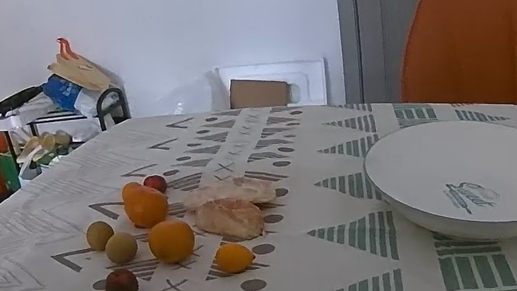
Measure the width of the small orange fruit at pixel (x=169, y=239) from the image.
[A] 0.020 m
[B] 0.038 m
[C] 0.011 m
[B]
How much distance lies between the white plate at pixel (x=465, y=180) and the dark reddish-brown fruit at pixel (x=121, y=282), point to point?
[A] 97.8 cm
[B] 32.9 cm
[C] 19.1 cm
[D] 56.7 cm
[B]
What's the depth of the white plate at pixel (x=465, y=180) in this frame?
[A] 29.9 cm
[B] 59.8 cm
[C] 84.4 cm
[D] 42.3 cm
[D]
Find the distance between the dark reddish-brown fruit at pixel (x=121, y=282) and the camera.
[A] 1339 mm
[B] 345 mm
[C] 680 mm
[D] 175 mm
[B]
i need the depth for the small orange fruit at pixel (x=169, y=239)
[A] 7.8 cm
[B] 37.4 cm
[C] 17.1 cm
[B]
